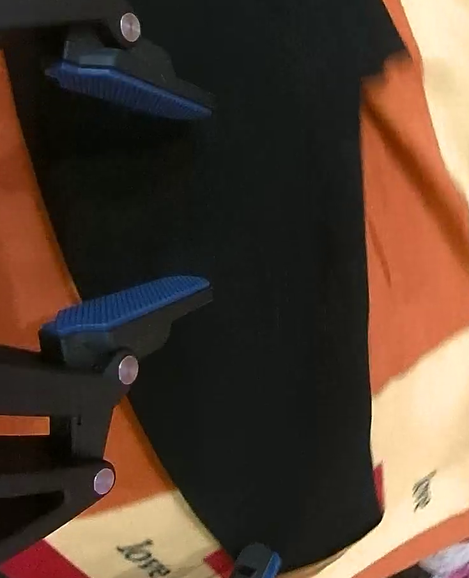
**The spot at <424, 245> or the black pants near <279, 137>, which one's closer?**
the black pants near <279, 137>

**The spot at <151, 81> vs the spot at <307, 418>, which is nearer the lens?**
the spot at <151, 81>

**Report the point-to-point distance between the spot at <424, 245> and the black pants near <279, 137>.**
approximately 12.4 centimetres

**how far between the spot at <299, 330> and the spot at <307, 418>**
approximately 5.4 centimetres

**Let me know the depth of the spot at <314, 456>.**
approximately 20.5 centimetres

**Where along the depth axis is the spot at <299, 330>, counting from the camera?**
approximately 17.3 centimetres

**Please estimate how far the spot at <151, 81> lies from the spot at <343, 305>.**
approximately 12.8 centimetres

